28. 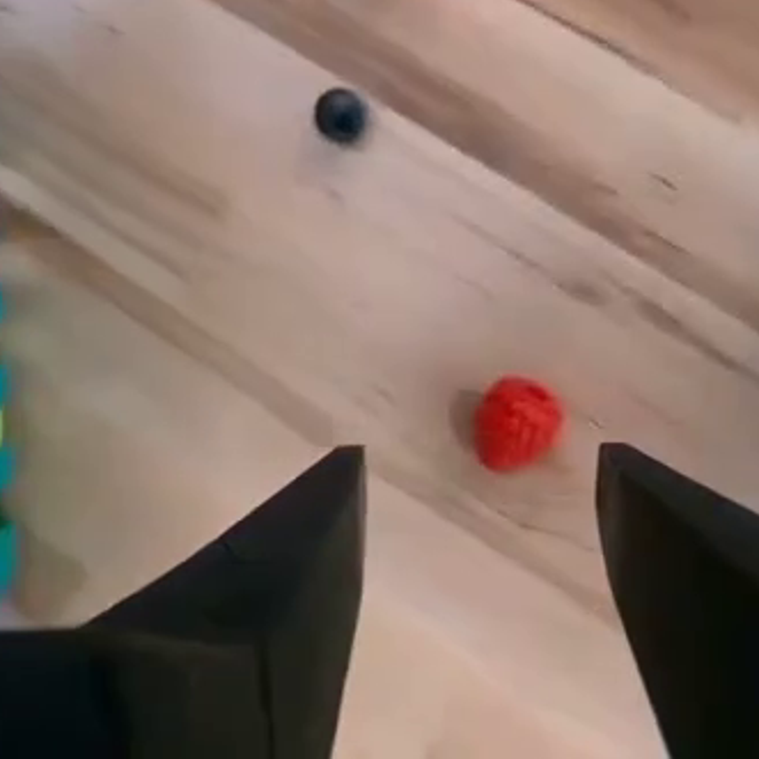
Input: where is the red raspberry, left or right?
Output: right
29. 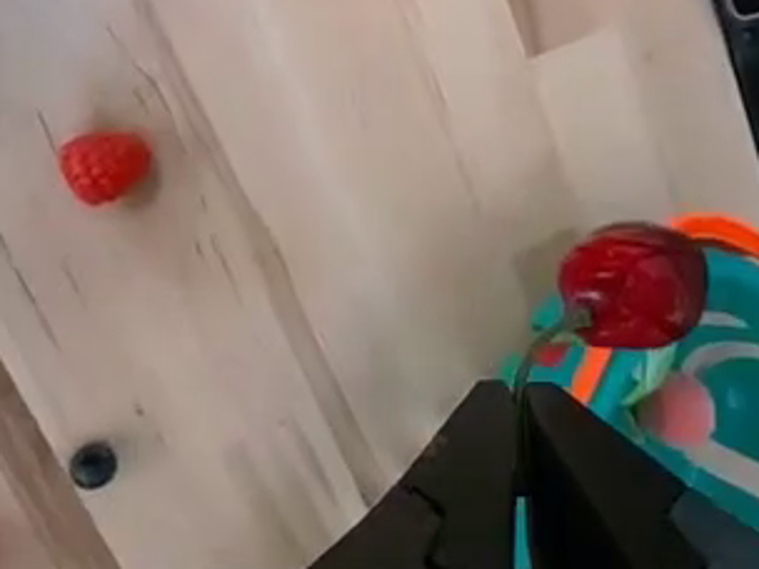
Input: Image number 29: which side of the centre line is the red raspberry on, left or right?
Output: left
